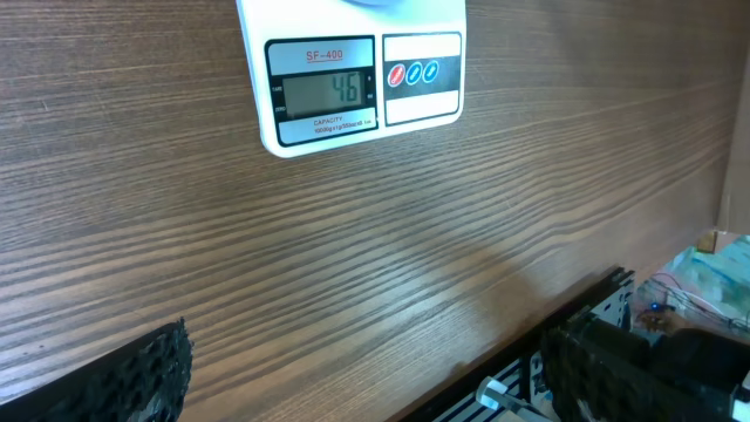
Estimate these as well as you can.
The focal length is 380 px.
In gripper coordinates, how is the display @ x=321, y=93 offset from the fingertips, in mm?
30 left; 38 up; 150 forward
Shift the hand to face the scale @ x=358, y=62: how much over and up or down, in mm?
10 left; 53 up
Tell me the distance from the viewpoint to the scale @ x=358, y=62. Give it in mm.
220
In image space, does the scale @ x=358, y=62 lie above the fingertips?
yes
